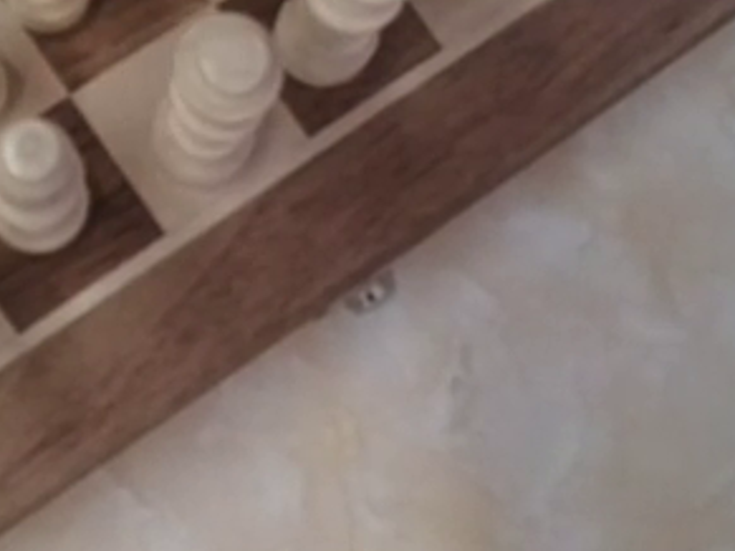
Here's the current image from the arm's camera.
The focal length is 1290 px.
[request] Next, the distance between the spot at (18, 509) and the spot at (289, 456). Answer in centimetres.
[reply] 6 centimetres.
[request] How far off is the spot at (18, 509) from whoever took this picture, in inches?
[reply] 8 inches.
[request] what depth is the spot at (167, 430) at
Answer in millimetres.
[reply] 238 millimetres.
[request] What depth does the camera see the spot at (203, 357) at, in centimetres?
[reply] 22 centimetres.
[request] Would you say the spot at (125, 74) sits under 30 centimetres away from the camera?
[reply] Yep.
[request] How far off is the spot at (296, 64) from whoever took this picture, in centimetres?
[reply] 22 centimetres.
